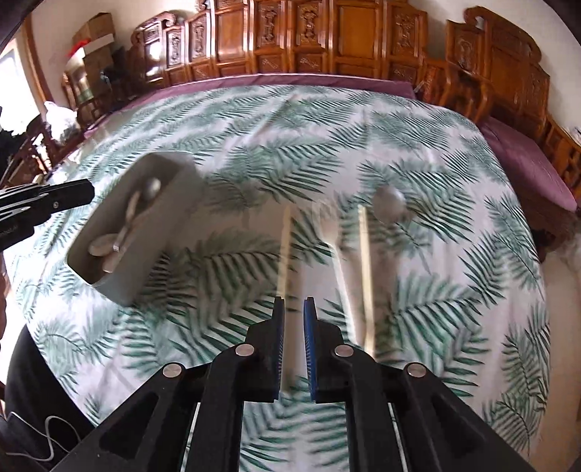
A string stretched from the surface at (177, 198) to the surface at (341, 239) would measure 7.7 inches.
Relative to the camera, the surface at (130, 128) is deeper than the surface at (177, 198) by 11.5 inches.
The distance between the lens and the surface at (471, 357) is 6.0 inches.
